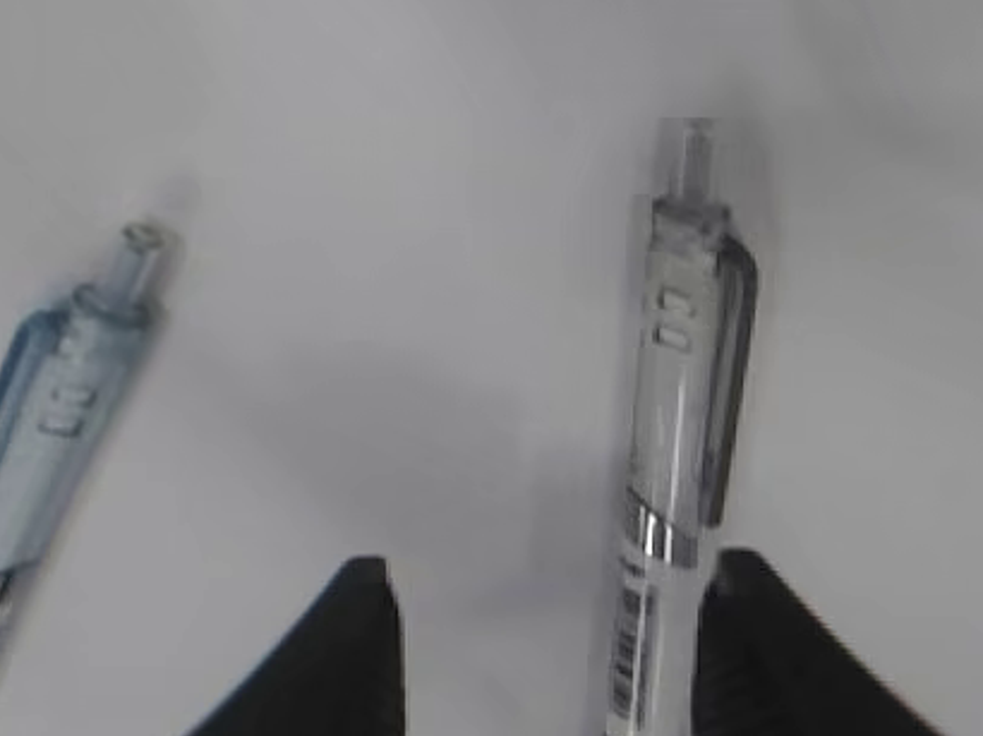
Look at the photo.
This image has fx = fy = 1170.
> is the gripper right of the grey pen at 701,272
No.
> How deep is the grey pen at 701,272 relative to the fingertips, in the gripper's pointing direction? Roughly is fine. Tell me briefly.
Around 5 cm to go.
